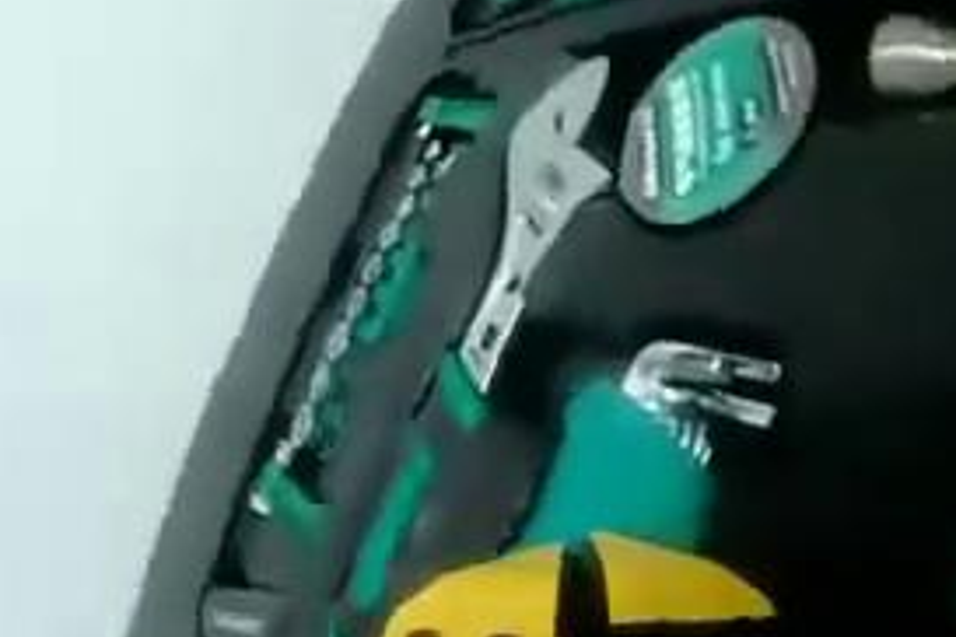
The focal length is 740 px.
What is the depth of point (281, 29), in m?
0.54
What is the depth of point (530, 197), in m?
0.20
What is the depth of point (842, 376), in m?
0.11
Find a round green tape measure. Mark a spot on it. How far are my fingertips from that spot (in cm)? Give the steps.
Where the fingertips would meet: pixel (553, 509), depth ≈ 12.4 cm
Round green tape measure: pixel (719, 117), depth ≈ 16.0 cm
Ahead = object depth - fingertip depth = 16.0 - 12.4 = 3.6 cm
Right of the fingertips ≈ 3.6 cm
Down from the fingertips ≈ -7.4 cm
Distance = sqrt(ahead^2 + right^2 + down^2) = sqrt(3.6^2 + 3.6^2 + (-7.4)^2) = 9.0 cm
